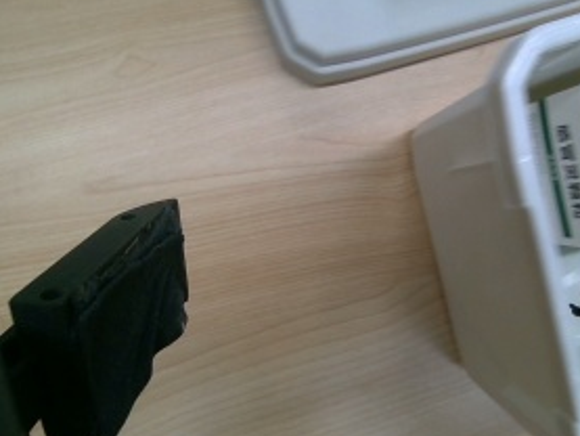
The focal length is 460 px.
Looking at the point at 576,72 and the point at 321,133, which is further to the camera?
the point at 321,133

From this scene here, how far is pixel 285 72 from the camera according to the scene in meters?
0.25

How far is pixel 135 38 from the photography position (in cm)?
25.0

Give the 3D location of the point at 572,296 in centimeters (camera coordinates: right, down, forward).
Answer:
(17.7, 4.9, 26.7)

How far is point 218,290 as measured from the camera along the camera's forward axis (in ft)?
0.84

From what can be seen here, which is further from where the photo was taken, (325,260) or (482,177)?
(325,260)

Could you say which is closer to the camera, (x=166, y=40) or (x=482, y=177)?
(x=482, y=177)

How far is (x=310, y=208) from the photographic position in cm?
25.6

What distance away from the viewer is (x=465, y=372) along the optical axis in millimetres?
264

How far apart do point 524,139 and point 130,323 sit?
0.393ft

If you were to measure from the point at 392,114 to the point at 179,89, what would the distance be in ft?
0.39

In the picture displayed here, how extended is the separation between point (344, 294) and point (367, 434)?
0.275ft

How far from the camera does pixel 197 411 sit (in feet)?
0.84

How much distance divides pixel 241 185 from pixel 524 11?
0.19m

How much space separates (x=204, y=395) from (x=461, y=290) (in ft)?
0.49

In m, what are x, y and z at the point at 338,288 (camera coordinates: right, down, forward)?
(0.028, 0.040, 0.258)

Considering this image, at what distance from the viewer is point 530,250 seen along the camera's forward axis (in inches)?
5.68

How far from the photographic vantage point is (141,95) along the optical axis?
0.25 m

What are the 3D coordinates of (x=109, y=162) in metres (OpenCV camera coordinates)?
(-0.094, -0.029, 0.251)

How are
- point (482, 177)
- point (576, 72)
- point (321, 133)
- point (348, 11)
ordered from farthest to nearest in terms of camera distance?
1. point (321, 133)
2. point (348, 11)
3. point (576, 72)
4. point (482, 177)

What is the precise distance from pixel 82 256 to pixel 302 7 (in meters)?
0.20

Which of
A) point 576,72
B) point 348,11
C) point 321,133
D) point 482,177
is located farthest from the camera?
point 321,133

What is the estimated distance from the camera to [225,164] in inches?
9.98
